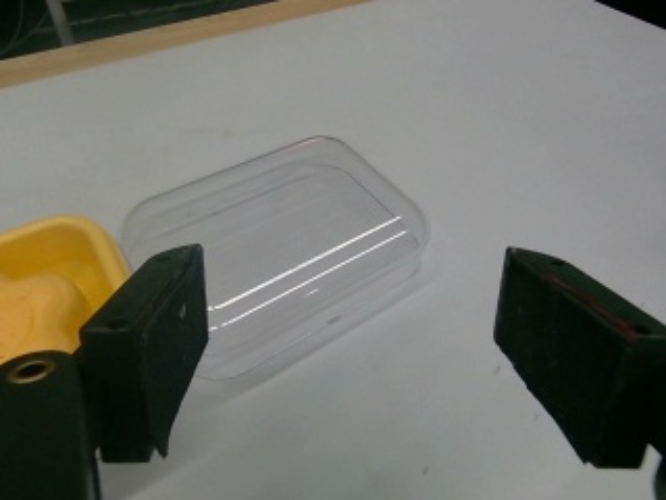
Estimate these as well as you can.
Find the yellow tub. Give the pixel, then the depth in centimetres.
=> [73, 242], 18.0 cm
Tell which is farther away: point [373, 346] or point [388, 478].
=> point [373, 346]
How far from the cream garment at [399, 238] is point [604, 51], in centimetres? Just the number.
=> not found
What distance separates point [115, 455] from the camera, in centimetres? Just the number.
=> 6.6
